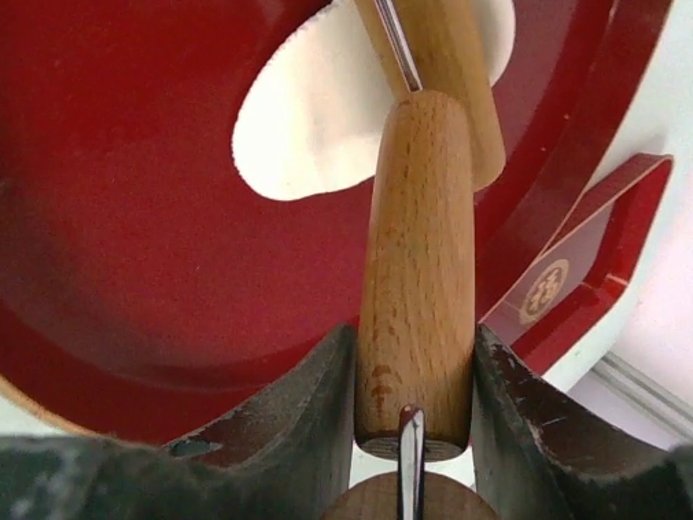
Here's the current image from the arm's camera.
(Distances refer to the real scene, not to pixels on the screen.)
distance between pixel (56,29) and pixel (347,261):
14 cm.
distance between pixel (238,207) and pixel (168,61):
5 cm.
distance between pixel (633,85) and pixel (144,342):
24 cm.
